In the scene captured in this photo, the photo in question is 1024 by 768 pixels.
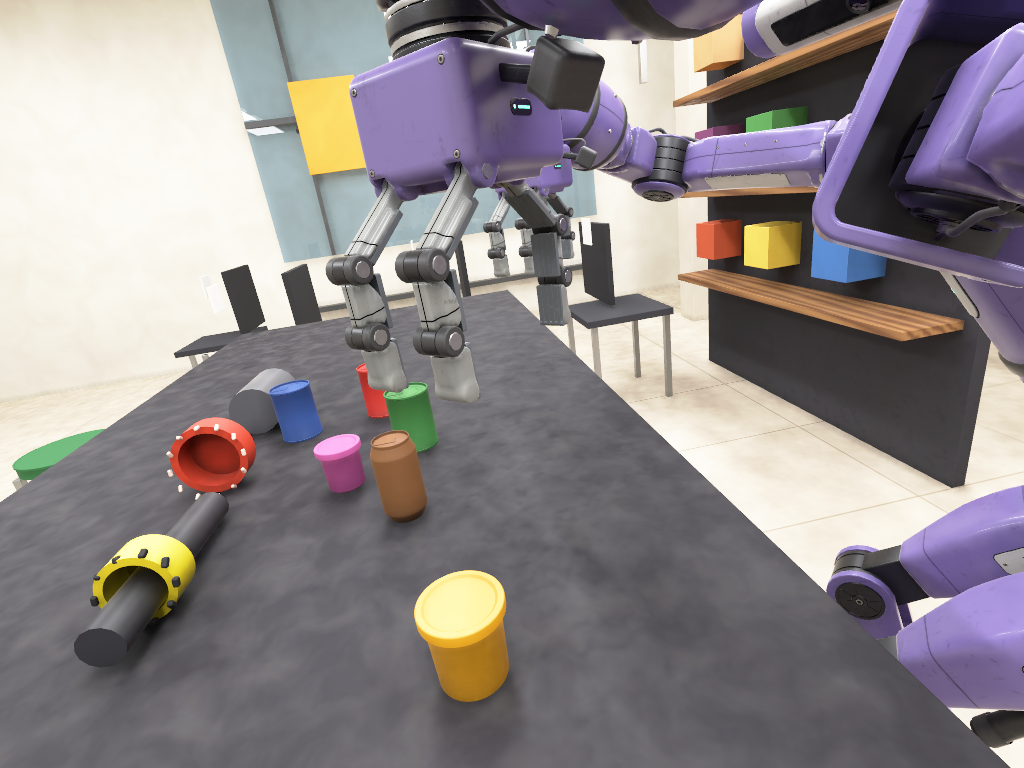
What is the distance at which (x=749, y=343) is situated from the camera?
2782mm

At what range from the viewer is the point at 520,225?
2.220ft

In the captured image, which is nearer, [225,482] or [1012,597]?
[1012,597]

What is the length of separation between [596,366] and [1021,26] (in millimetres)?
2357

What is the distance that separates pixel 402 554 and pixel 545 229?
1.212 ft

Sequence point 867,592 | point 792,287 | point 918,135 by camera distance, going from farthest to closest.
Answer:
point 792,287
point 867,592
point 918,135

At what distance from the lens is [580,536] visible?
1.745ft

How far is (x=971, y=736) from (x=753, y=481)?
178.2 centimetres

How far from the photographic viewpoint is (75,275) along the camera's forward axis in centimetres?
455.8

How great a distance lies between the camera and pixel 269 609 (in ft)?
1.621

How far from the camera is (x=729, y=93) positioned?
2472 millimetres

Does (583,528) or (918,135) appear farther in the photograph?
(583,528)

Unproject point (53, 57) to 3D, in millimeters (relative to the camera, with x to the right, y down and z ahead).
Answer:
(-3607, -2569, 4056)

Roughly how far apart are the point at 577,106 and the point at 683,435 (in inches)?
90.83

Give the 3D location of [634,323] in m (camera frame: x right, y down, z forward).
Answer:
(0.718, -0.355, 3.023)

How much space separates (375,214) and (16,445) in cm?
473.6

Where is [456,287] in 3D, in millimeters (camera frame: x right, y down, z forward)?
(-26, -45, 242)

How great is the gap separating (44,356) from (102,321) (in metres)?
0.630

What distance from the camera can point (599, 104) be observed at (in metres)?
0.720

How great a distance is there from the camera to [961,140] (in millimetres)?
314

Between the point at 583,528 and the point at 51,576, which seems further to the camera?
the point at 51,576

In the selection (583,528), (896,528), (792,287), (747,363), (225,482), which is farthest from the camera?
(747,363)

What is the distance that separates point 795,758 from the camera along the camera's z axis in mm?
309
